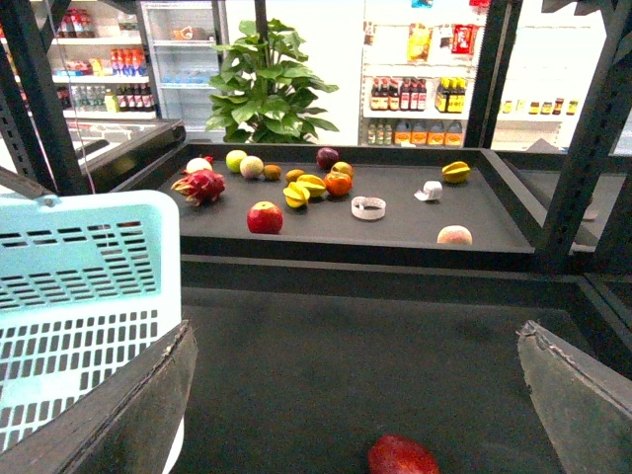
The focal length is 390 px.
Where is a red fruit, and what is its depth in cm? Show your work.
Position in the image: (396, 454)
Opposite edges: (368, 454), (431, 454)
Size in the image = 431 - 368 = 63 px
True size ≈ 7.9 cm
Distance from the camera = focal length · true size / size in the image = 390 · 7.9 / 63 = 48.9 cm
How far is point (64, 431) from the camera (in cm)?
6.5
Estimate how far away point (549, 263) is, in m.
0.806
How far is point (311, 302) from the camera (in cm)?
82.1
